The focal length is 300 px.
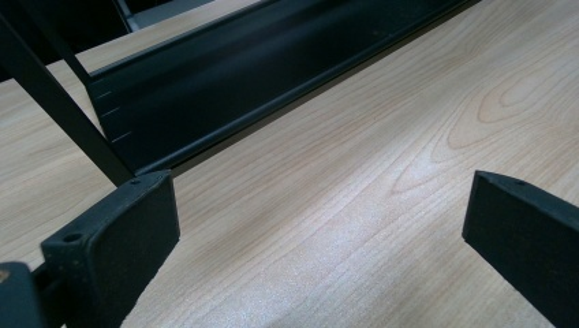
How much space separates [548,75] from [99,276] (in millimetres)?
349

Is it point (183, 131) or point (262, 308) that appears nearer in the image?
point (262, 308)

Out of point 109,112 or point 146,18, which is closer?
point 109,112

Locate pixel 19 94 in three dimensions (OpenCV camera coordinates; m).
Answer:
(-0.387, -0.100, 0.423)

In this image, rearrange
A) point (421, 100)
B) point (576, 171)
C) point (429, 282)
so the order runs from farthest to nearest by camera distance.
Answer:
point (421, 100)
point (576, 171)
point (429, 282)

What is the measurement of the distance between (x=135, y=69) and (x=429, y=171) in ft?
1.216

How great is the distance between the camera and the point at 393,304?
0.149 meters

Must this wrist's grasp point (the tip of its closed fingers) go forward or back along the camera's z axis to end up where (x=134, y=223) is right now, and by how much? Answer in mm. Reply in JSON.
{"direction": "back", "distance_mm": 41}

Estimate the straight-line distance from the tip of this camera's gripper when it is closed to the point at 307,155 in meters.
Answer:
0.124

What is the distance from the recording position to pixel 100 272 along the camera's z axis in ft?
0.200

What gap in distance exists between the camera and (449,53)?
31.1 centimetres

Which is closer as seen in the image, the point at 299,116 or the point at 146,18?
the point at 299,116

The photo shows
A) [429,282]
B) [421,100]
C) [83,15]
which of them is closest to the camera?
[429,282]

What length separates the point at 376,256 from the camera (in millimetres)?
168

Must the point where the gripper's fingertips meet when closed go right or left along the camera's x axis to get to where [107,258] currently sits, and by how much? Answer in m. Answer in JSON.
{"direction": "left", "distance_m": 0.048}

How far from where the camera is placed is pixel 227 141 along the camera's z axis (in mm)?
266

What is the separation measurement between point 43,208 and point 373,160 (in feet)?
0.878

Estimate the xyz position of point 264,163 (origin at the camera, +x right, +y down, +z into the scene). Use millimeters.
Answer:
(-20, -1, 238)

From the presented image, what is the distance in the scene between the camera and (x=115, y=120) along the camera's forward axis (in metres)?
0.297

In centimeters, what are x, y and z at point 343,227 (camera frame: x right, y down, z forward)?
(3.4, 3.9, 18.5)

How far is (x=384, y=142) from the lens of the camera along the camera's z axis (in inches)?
9.14

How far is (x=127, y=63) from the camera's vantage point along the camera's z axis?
39.4 cm

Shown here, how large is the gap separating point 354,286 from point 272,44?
303 millimetres

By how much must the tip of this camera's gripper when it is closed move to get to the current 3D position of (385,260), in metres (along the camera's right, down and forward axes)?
(0.044, 0.046, 0.052)

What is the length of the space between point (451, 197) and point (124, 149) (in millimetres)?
260

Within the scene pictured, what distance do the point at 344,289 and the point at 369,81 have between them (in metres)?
0.212

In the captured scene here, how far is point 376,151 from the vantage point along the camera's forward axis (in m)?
0.228
